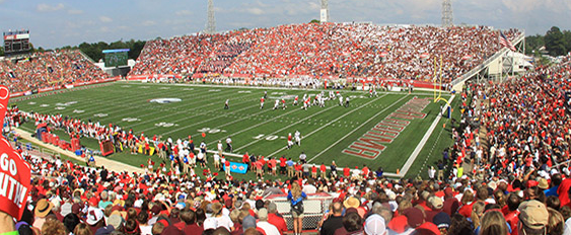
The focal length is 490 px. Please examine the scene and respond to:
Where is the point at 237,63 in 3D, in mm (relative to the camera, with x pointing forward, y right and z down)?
(69297, -6504, -7522)

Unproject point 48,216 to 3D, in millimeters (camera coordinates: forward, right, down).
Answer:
(6702, -3103, 1309)

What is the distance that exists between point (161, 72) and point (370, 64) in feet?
107

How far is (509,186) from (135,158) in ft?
65.2

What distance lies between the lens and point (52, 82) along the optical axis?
6728 centimetres

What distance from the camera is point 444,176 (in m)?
19.6

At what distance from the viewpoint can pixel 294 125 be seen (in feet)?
102

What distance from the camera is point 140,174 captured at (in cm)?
2098

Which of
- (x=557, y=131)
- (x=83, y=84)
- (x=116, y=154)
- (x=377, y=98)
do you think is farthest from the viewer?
(x=83, y=84)

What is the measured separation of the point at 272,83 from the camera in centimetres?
5591

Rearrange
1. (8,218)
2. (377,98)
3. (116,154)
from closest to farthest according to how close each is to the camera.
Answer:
(8,218)
(116,154)
(377,98)

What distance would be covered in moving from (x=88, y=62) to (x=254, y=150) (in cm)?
6471

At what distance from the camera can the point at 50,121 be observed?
34.4 metres

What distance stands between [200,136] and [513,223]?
980 inches

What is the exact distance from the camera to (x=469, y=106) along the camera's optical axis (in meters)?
32.8

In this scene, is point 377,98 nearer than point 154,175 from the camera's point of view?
No

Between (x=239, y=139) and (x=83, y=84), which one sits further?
(x=83, y=84)

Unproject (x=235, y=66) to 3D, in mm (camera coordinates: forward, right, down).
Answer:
(68350, -6693, -7000)

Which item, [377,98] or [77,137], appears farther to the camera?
[377,98]

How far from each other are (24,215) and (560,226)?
23.5 ft

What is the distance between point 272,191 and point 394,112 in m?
23.4

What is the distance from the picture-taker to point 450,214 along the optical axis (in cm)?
692

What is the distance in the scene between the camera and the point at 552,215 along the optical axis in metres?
4.08
